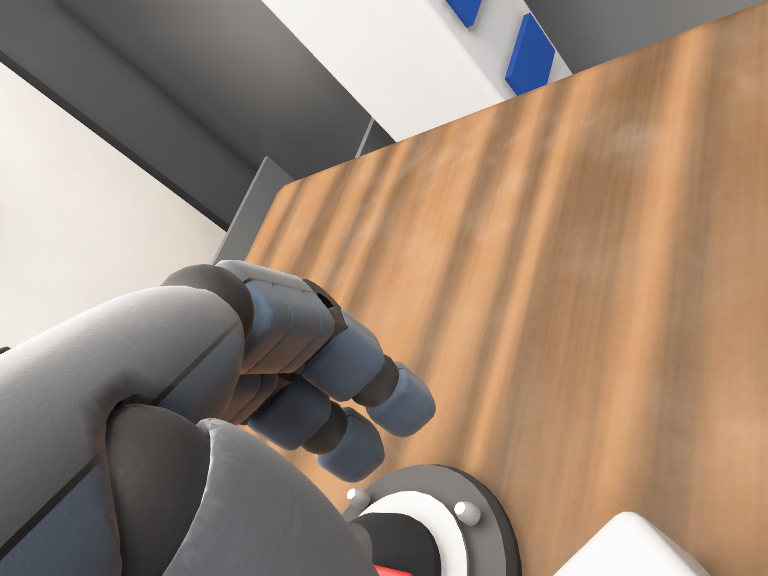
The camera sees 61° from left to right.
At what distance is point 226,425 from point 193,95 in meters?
1.868

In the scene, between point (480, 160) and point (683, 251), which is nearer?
point (683, 251)

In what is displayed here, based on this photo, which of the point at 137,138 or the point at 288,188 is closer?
the point at 288,188

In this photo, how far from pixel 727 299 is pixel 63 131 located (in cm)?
160.5

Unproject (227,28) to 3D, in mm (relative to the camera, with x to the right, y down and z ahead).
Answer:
(-368, -611, 1543)

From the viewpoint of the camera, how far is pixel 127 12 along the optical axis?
1.596 meters

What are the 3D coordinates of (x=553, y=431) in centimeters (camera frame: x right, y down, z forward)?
(7.2, 6.1, 27.7)

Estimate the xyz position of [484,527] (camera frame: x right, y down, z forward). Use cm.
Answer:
(4.0, 9.6, 26.3)

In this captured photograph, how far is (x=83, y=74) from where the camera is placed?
5.465 ft

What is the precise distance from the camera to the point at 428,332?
1.194 ft

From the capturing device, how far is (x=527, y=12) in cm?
115.6

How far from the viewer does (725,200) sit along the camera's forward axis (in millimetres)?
284

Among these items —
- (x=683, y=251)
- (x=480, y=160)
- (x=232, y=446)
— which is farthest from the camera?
(x=480, y=160)

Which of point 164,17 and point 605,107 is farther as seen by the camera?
point 164,17

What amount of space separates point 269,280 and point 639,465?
0.176m

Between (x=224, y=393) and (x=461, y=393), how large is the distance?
0.782ft

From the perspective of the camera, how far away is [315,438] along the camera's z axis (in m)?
0.168

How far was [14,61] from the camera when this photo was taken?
1502 millimetres

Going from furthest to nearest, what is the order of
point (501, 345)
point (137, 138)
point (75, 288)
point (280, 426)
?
point (137, 138) > point (75, 288) > point (501, 345) > point (280, 426)

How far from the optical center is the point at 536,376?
299 millimetres

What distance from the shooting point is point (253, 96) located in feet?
5.650

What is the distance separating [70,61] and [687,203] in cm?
172.0

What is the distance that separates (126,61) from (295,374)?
72.29 inches
